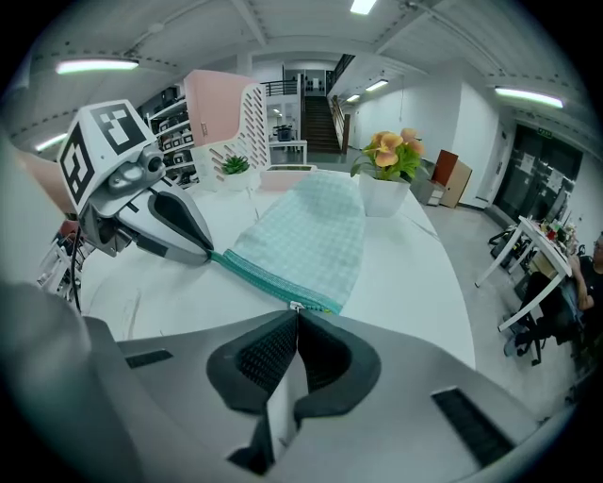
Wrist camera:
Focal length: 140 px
Find the distance between the spot at 183,277 and the camera. Answer in meters. 0.14m
Is the spot at 267,240 further away from the camera than the spot at 430,210? nope
How far does the spot at 324,208 lie from the point of view of this shot (meters)? 0.18m
Depth of the spot at 334,133 from the viewer (meters)? 3.85m
camera to the spot at 343,116 distance pls
Answer in meters. 3.61m
